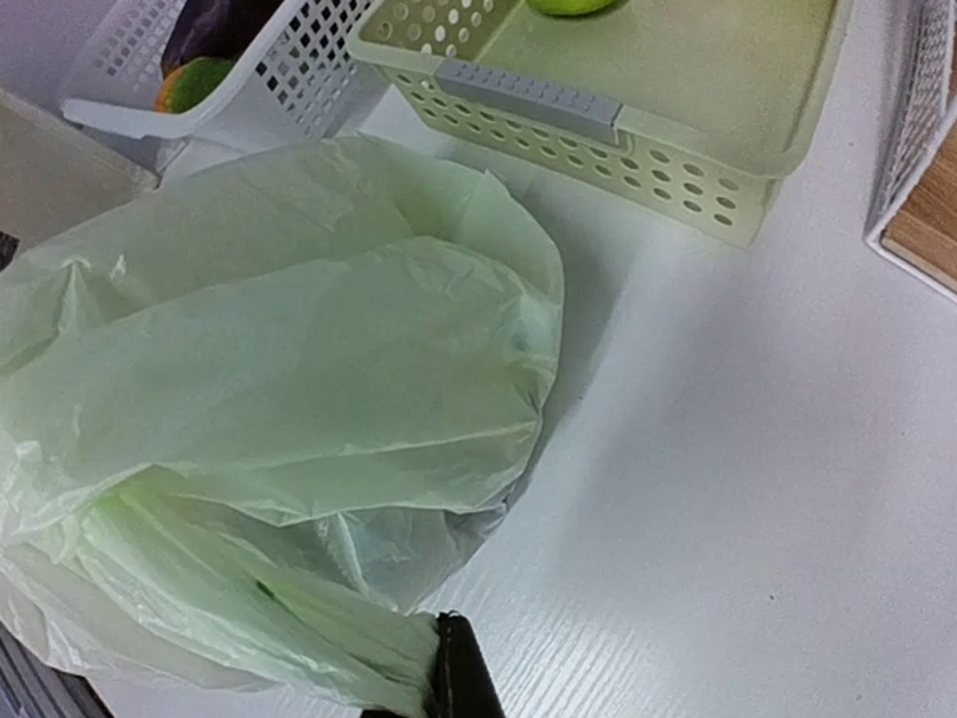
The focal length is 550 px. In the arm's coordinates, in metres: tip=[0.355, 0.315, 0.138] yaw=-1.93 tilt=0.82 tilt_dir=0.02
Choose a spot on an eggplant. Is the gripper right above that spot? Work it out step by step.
Eggplant: pixel (225, 13)
Spot straight below the gripper: (431, 644)
Offset right in the picture ≈ -0.201 m
Offset up in the picture ≈ 0.386 m
Picture right, in the arm's axes = (cos(yaw), sin(yaw)) = (cos(-1.93), sin(-1.93)) = (-0.352, -0.936)
Picture up, in the arm's axes = (-sin(yaw), cos(yaw)) = (0.936, -0.352)
Move = offset right · picture right + offset up · picture up = -0.201 · (-0.352, -0.936) + 0.386 · (0.936, -0.352) = (0.432, 0.052) m
Goal = tip + move = (0.355, 0.315) + (0.432, 0.052) = (0.787, 0.367) m
Length of the move = √(0.432² + 0.052²) = 0.435 m
Lined up (within 0.02 m)? 0.435 ≥ 0.02, so no
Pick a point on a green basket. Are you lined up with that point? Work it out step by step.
Green basket: pixel (678, 99)
Spot straight below the gripper: (431, 644)
Offset right in the picture ≈ 0.089 m
Offset up in the picture ≈ 0.226 m
Picture right, in the arm's axes = (cos(yaw), sin(yaw)) = (cos(-1.93), sin(-1.93)) = (-0.352, -0.936)
Picture up, in the arm's axes = (-sin(yaw), cos(yaw)) = (0.936, -0.352)
Move = offset right · picture right + offset up · picture up = 0.089 · (-0.352, -0.936) + 0.226 · (0.936, -0.352) = (0.180, -0.163) m
Goal = tip + move = (0.355, 0.315) + (0.180, -0.163) = (0.535, 0.152) m
Length of the move = √(0.180² + (-0.163)²) = 0.243 m
Lined up (within 0.02 m)? 0.243 ≥ 0.02, so no
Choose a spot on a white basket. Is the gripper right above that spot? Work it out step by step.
White basket: pixel (295, 80)
Spot straight below the gripper: (431, 644)
Offset right in the picture ≈ -0.106 m
Offset up in the picture ≈ 0.249 m
Picture right, in the arm's axes = (cos(yaw), sin(yaw)) = (cos(-1.93), sin(-1.93)) = (-0.352, -0.936)
Picture up, in the arm's axes = (-sin(yaw), cos(yaw)) = (0.936, -0.352)
Move = offset right · picture right + offset up · picture up = -0.106 · (-0.352, -0.936) + 0.249 · (0.936, -0.352) = (0.270, 0.012) m
Goal = tip + move = (0.355, 0.315) + (0.270, 0.012) = (0.625, 0.327) m
Length of the move = √(0.270² + 0.012²) = 0.270 m
Lined up (within 0.02 m)? 0.270 ≥ 0.02, so no
